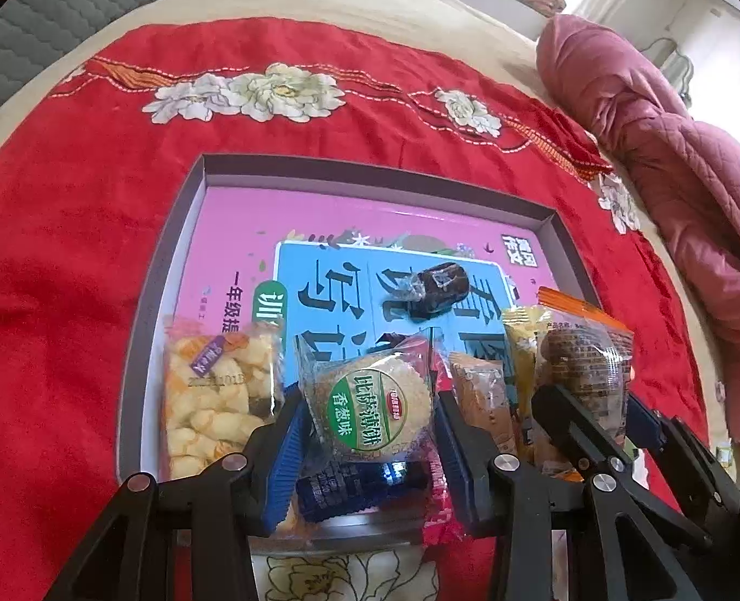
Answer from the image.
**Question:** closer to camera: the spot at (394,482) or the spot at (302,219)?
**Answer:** the spot at (394,482)

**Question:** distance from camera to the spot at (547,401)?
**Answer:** approx. 120 mm

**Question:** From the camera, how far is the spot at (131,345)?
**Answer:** approx. 122 mm

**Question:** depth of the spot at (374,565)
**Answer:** approx. 128 mm

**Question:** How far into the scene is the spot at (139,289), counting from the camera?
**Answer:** approx. 159 mm

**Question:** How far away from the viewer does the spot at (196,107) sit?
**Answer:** approx. 248 mm

